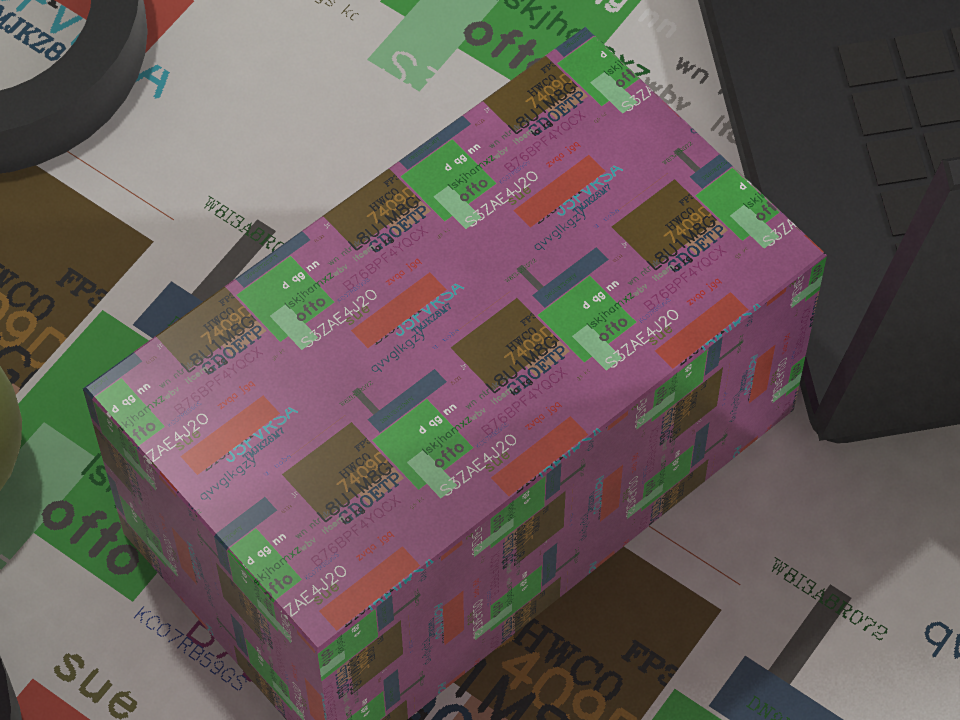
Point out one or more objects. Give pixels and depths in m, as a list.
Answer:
- box (459,389): 0.750 m

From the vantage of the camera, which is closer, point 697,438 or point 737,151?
point 697,438

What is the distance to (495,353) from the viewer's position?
75.6 centimetres

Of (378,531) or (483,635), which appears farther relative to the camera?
(483,635)

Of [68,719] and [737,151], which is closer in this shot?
[68,719]

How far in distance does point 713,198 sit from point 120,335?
0.204m

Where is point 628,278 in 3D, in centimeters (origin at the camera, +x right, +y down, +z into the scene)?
(4.1, -2.3, 76.7)

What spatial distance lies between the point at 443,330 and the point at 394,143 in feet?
0.516

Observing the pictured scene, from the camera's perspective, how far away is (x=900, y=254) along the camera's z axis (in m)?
0.701

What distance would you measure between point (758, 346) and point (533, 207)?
2.98 inches

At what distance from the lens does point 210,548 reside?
29.31 inches

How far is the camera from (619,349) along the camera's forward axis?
0.756 metres

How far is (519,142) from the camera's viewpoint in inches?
31.01

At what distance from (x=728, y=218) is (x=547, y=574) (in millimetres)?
116

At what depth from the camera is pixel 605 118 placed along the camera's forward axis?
79.1 centimetres

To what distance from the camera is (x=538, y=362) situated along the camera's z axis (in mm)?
754

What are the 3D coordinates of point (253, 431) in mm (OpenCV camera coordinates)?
(-61, 19, 745)

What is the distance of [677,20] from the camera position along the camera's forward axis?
92.5cm
